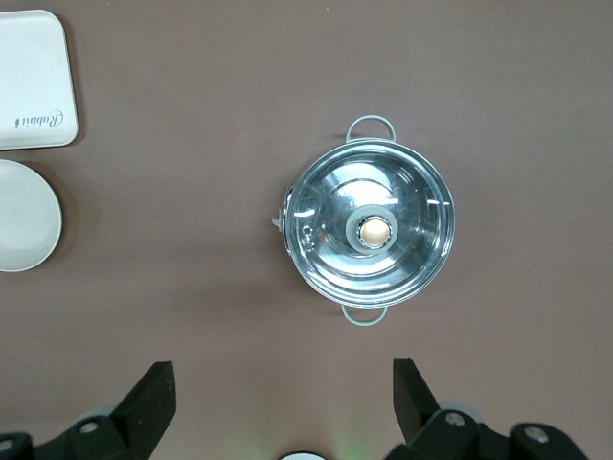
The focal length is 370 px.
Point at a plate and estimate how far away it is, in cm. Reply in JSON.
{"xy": [31, 211], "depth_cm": 66.5}
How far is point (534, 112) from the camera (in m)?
0.621
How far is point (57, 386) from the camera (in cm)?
71.8
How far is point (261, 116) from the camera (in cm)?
63.5
